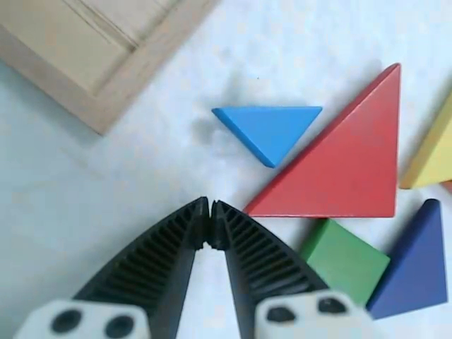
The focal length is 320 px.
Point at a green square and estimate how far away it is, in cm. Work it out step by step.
Location: (344, 260)
Edges: (307, 237), (377, 283)
Apparent size = sqrt((377 - 307)**2 + (283 - 237)**2) = 84 px
Physical size ~ 3.7 cm
Depth = focal length * physical size / apparent size = 320 * 3.7 / 84 = 14.1 cm
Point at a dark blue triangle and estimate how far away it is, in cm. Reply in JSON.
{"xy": [417, 262], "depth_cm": 14.9}
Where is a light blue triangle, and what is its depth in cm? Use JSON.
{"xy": [268, 128], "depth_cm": 12.8}
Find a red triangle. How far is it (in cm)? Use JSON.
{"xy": [346, 166], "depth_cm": 13.9}
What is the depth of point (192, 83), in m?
0.132
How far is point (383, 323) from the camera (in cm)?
14.8
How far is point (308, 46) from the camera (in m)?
0.142
